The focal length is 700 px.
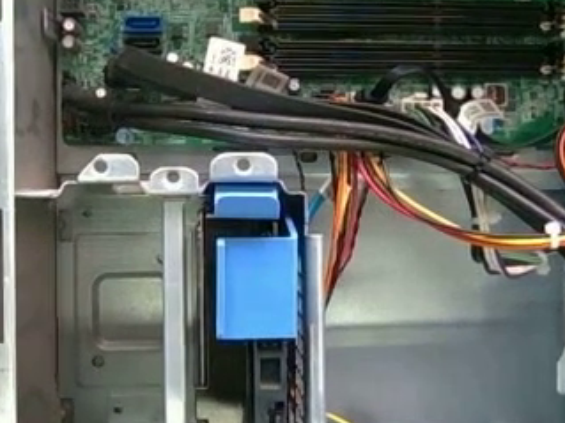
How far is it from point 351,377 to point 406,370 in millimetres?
27

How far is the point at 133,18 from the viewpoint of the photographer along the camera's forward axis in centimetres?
30.8

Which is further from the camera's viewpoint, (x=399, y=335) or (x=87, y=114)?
(x=399, y=335)

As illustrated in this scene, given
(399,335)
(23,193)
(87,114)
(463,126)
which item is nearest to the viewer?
(23,193)

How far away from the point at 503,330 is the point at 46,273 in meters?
0.220

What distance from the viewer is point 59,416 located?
1.022 ft

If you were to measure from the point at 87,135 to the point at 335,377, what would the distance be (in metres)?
0.163

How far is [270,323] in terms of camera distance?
18.0cm

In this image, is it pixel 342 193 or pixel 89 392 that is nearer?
pixel 342 193

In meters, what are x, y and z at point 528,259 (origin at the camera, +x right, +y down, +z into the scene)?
(0.108, 0.021, 0.310)

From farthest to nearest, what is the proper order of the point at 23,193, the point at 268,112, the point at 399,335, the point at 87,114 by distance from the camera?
the point at 399,335 → the point at 87,114 → the point at 268,112 → the point at 23,193

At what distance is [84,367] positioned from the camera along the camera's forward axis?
1.073 ft

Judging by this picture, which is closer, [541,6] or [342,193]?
[342,193]

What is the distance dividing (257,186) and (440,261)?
0.619 feet

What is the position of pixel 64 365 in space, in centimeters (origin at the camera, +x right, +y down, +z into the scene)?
(-10.1, 7.1, 32.4)

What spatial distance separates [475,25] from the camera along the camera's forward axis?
0.322 meters

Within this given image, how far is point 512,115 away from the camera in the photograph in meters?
0.331

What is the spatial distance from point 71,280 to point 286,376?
170 mm

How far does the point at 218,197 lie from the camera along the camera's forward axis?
0.177m

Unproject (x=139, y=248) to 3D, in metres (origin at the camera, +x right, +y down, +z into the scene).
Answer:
(-0.067, 0.017, 0.329)

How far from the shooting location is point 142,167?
0.319 meters

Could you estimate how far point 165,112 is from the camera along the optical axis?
25.3cm

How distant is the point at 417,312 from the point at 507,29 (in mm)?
141
